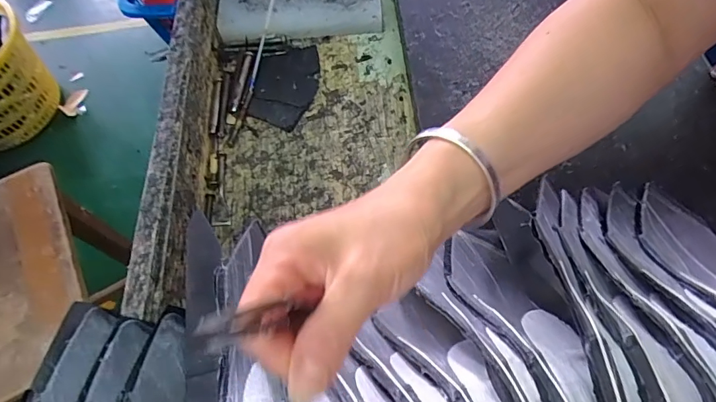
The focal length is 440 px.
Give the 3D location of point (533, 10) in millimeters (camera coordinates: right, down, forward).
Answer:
(204, -222, 515)

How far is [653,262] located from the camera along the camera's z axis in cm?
33.1

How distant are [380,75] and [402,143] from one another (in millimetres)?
99

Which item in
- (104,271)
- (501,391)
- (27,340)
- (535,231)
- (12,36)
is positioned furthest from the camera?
(12,36)

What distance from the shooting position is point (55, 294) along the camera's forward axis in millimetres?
684

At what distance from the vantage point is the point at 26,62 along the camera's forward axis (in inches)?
59.27

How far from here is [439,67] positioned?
47.7cm

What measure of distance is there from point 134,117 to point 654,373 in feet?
5.658

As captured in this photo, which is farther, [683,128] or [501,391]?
[683,128]

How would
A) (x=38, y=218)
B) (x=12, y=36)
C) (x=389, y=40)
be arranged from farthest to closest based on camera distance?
(x=12, y=36) > (x=38, y=218) > (x=389, y=40)

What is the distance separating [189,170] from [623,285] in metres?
0.373

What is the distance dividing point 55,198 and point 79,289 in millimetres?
184

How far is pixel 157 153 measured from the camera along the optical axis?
1.290 ft

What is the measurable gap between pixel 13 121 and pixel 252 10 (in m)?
1.437

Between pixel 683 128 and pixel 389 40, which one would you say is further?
pixel 389 40

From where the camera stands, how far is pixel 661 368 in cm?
25.2

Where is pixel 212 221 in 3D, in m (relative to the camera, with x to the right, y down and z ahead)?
(-0.146, 0.021, 0.444)

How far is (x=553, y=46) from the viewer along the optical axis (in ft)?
0.842

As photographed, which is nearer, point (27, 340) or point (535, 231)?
point (535, 231)

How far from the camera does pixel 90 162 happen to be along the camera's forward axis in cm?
154.9

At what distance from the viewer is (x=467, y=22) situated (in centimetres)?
51.5

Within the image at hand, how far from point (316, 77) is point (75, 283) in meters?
0.507

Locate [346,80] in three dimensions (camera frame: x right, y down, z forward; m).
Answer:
(-0.014, -0.142, 0.518)
